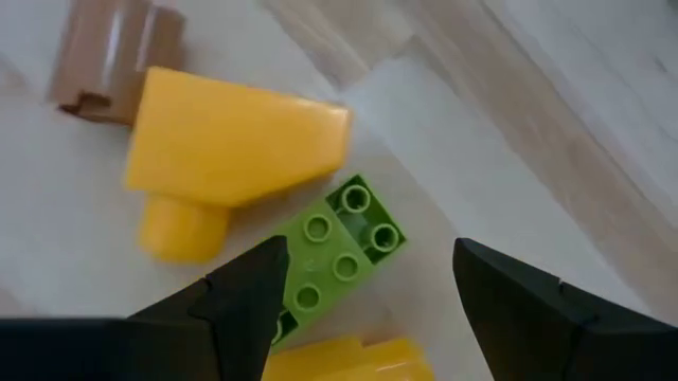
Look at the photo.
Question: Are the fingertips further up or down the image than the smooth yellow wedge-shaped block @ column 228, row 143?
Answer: In the image, the fingertips appear further down.

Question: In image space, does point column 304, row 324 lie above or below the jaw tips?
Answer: Point column 304, row 324 appears below the jaw tips in the 2D image.

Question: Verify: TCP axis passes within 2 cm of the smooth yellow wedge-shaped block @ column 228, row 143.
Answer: No.

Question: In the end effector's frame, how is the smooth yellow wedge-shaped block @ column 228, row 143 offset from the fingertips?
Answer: Move 44 mm to the left, 33 mm up and 6 mm forward.

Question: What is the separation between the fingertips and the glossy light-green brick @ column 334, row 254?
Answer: It's 13 mm.

